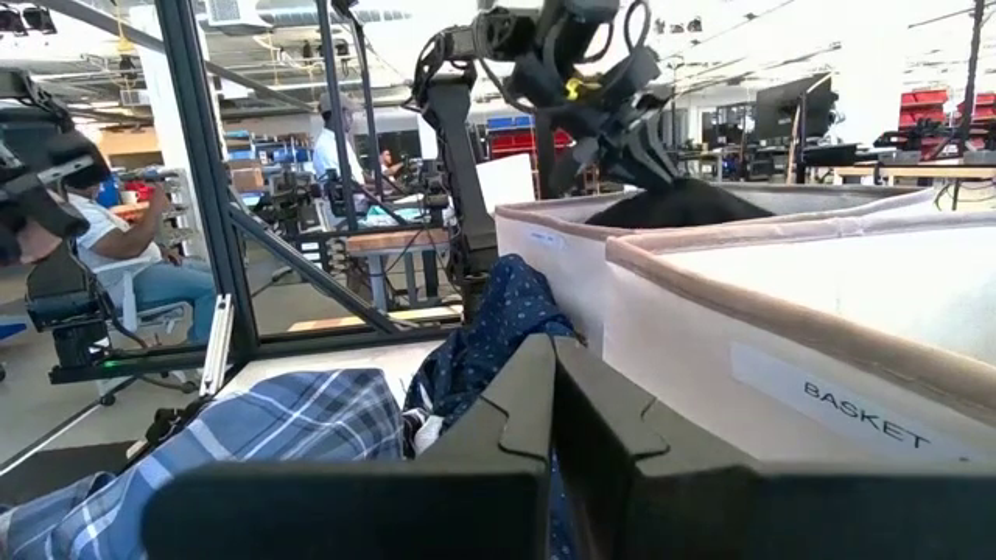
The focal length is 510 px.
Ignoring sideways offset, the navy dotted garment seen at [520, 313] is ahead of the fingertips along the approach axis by 26 cm.
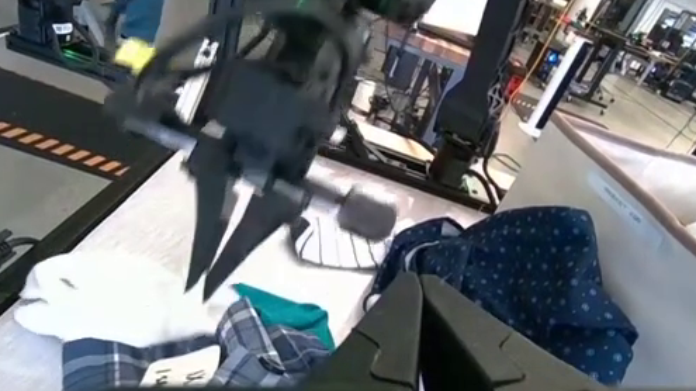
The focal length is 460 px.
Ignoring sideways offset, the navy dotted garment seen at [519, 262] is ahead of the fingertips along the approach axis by 24 cm.
